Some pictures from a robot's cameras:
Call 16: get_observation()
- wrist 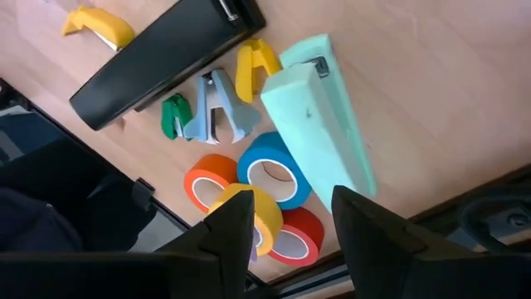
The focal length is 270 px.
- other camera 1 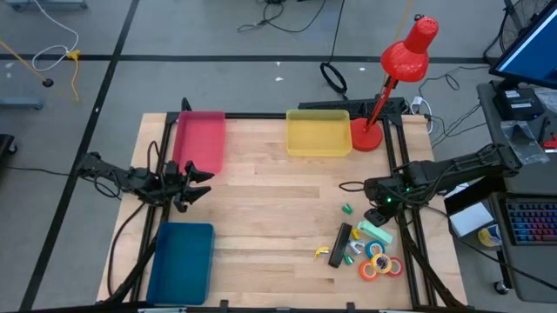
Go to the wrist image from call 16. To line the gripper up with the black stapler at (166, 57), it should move 7 centimetres left and 5 centimetres up.
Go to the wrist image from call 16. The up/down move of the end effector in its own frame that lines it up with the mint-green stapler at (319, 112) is 3 centimetres up.
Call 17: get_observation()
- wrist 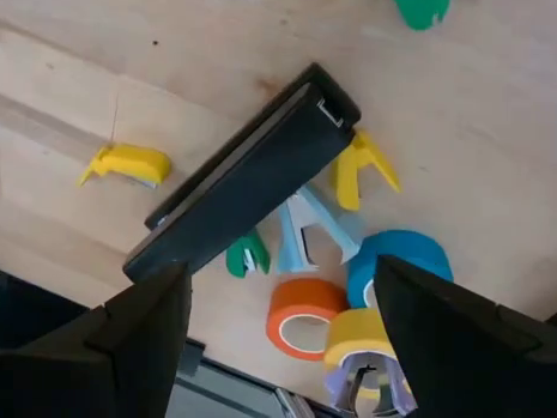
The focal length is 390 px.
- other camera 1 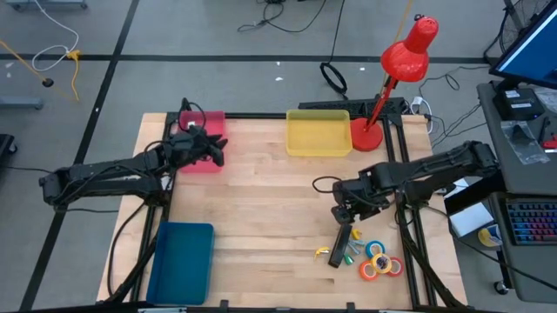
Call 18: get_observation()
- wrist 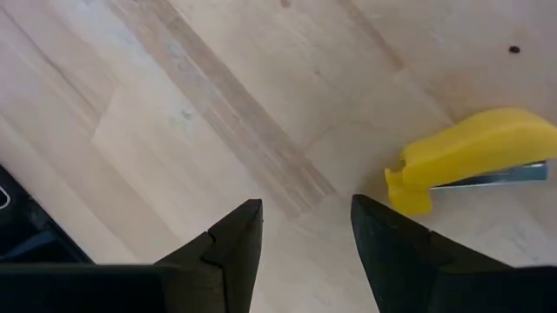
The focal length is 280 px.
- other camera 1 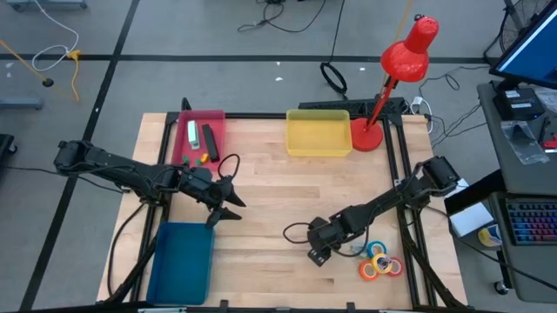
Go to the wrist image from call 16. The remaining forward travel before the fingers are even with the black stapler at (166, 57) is 7 centimetres.
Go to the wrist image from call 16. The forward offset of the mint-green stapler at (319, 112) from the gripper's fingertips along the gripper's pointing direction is 4 centimetres.
